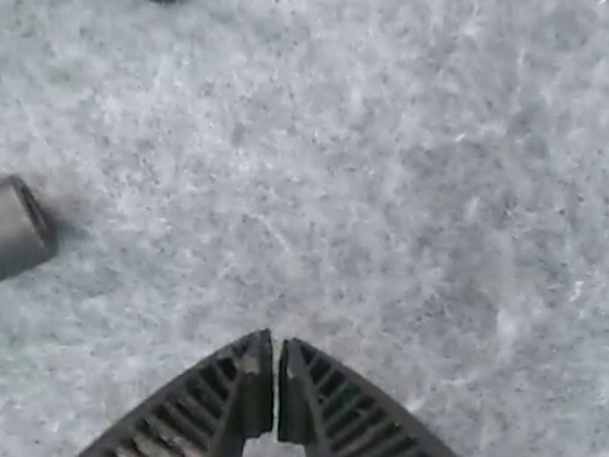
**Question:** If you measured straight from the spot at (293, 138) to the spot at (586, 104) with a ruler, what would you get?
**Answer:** 7.2 cm

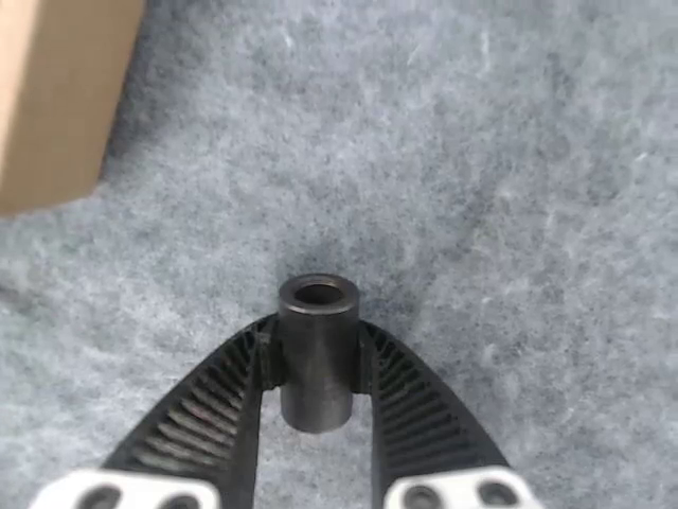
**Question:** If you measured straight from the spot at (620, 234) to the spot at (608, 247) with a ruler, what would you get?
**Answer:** 0.4 cm

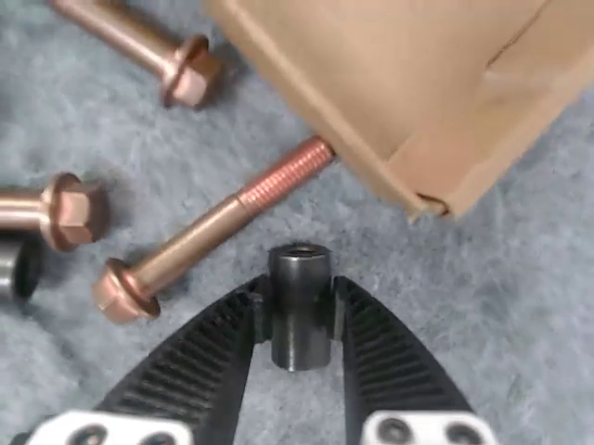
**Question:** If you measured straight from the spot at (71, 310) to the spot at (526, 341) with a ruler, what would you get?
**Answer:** 14.4 cm

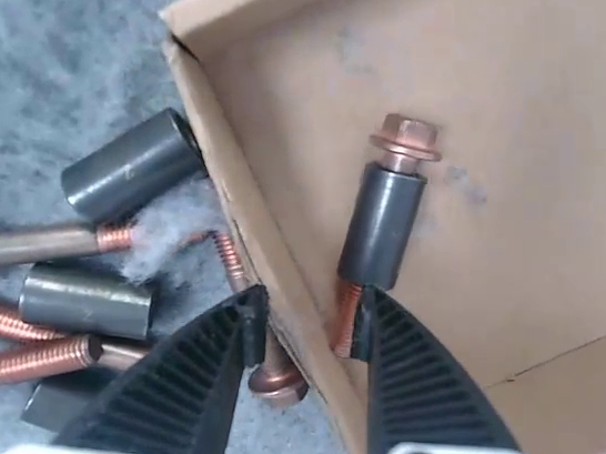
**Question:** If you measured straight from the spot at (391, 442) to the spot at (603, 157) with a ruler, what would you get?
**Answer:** 14.1 cm

